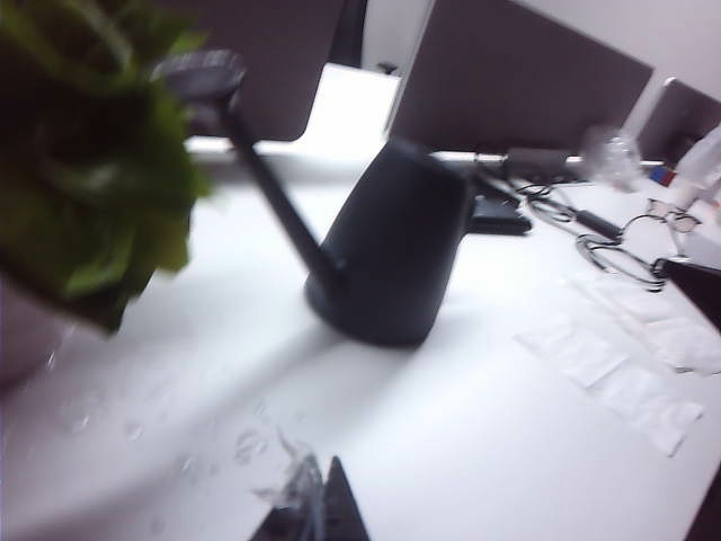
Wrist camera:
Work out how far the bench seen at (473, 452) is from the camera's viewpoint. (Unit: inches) 15.9 inches
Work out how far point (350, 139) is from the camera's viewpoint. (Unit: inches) 40.8 inches
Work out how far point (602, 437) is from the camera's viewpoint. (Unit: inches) 18.8 inches
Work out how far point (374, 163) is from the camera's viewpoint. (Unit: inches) 17.7 inches
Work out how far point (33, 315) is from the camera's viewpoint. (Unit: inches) 11.7 inches
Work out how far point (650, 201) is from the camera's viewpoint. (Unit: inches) 61.1 inches
